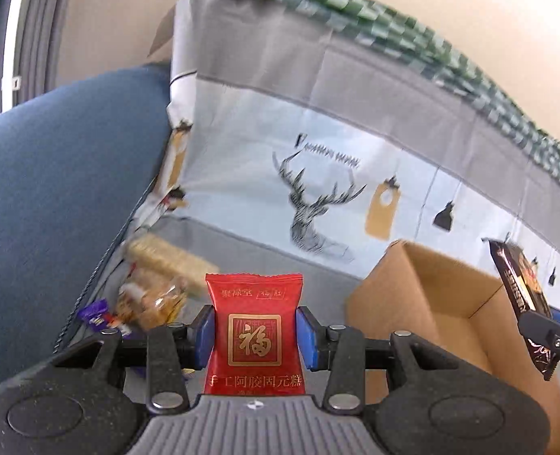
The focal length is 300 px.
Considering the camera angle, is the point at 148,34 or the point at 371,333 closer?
the point at 371,333

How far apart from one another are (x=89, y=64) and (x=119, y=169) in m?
0.614

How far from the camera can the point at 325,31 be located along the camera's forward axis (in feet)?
1.569

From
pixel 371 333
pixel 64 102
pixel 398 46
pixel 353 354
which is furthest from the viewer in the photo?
pixel 398 46

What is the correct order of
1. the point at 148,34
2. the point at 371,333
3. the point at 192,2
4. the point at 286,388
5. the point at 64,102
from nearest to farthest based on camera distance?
the point at 286,388, the point at 64,102, the point at 371,333, the point at 192,2, the point at 148,34

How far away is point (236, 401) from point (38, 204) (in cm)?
20.1

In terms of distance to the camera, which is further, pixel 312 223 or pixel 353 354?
pixel 312 223

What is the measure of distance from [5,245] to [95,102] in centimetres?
22.8

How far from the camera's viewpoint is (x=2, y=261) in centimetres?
12.2

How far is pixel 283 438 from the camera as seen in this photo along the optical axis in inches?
1.94

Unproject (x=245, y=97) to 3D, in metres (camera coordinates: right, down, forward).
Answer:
(-0.059, -0.236, 0.506)

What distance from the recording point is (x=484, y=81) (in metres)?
0.549

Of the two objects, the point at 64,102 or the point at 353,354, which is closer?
the point at 353,354

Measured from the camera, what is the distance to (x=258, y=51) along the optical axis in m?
0.480

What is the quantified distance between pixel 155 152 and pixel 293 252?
261 millimetres

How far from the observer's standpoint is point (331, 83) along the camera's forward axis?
1.706 ft

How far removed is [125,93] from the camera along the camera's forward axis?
347 mm

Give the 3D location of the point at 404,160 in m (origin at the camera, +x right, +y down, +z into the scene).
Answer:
(0.262, -0.142, 0.583)

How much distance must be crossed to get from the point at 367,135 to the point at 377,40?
0.199 m

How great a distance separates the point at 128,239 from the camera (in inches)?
13.25

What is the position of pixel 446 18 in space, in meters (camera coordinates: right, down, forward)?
(0.461, -0.565, 0.571)

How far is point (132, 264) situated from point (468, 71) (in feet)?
2.517

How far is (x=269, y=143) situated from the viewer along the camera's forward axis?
541 millimetres
